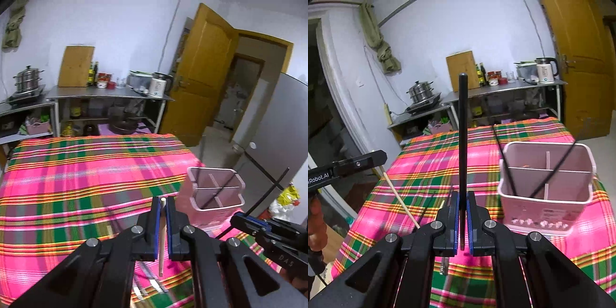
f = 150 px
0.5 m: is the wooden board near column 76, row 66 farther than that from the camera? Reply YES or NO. YES.
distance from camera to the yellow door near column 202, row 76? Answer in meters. Roughly 1.49 m.
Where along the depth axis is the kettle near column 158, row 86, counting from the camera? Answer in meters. Roughly 1.25 m.
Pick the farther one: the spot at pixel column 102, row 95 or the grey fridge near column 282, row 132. The spot at pixel column 102, row 95.
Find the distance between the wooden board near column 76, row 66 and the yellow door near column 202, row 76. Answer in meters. Roughly 1.38 m.
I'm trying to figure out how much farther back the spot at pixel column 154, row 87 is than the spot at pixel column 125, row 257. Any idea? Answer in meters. Roughly 1.21 m.
